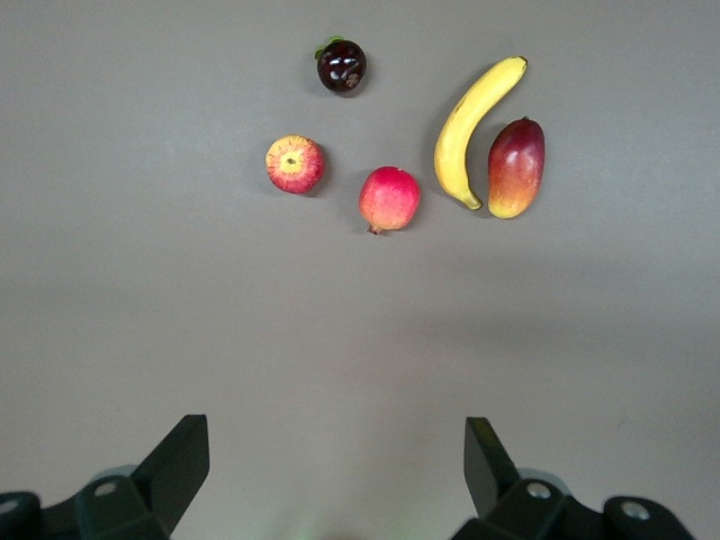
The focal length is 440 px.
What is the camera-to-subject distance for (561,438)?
639 millimetres

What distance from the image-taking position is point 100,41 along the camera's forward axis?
0.575 m

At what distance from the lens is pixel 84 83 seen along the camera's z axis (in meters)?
0.586

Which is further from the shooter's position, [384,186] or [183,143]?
[183,143]

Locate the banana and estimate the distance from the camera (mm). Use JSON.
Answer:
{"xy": [471, 125], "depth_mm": 534}

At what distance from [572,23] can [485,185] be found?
0.223 meters

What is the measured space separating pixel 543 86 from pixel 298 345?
0.483 m

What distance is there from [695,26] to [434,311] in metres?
0.480

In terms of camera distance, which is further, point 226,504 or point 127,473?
point 226,504

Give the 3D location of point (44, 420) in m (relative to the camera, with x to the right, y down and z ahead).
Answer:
(-0.502, 0.229, 0.679)

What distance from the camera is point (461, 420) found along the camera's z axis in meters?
0.643

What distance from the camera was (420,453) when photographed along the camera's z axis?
65.7cm

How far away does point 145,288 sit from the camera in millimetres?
634

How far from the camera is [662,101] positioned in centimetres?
55.3

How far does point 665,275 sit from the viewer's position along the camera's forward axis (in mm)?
590

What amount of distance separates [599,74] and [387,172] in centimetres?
30.1

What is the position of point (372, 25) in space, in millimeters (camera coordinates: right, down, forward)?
(12, -320, 555)

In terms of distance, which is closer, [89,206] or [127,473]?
[127,473]
